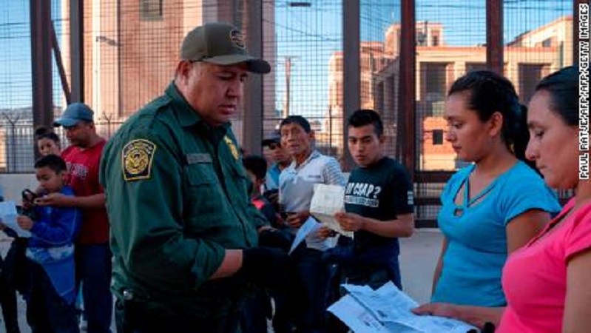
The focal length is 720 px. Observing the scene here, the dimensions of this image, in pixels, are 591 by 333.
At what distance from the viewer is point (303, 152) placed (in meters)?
5.19

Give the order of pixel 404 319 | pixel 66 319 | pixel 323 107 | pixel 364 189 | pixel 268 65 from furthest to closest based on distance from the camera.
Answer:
pixel 323 107 > pixel 66 319 > pixel 364 189 > pixel 268 65 > pixel 404 319

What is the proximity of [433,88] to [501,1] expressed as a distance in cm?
150

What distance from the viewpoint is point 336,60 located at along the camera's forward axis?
9945 mm

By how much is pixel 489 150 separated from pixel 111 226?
1257 mm

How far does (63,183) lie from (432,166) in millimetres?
6316

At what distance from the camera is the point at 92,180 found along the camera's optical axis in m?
4.98

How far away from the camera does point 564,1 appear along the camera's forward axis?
996cm

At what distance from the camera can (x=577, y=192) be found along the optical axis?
160cm

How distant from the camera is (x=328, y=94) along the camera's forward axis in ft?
32.4

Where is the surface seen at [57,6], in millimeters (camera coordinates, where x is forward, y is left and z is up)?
(10766, 3573, 2402)

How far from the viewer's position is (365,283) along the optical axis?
12.8 ft

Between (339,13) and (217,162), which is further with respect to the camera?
(339,13)

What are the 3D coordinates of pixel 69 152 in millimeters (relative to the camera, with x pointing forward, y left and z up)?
(5211, 1638, 99)

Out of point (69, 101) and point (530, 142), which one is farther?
point (69, 101)

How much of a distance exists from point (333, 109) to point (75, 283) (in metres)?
5.61

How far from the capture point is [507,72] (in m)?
10.2

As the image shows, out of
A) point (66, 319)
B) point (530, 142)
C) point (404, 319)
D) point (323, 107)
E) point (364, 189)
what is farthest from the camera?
point (323, 107)

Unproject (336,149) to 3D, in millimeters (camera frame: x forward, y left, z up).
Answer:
(9945, -564, 241)

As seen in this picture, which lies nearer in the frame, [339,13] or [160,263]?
[160,263]

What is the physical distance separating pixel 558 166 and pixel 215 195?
1032 mm

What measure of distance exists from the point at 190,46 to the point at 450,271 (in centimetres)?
116

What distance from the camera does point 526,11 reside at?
1007 cm
